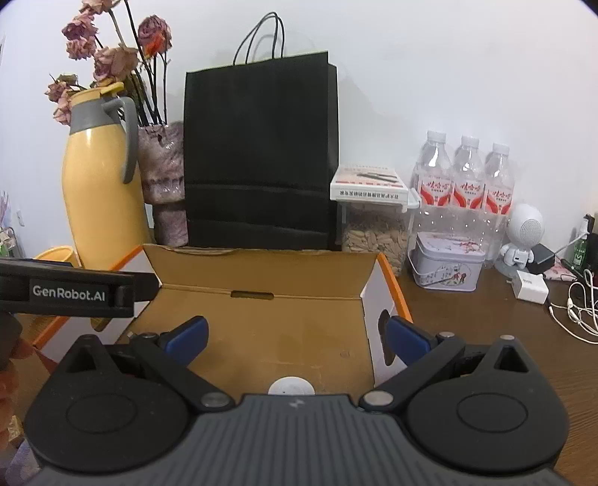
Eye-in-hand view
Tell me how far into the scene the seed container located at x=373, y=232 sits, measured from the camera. around 39.1 cm
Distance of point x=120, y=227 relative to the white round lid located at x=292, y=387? around 33.2 cm
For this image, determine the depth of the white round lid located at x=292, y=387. around 22.8 cm
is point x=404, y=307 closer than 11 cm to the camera nope
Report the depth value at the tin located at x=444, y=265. around 36.3 cm
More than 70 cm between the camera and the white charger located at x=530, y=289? nope
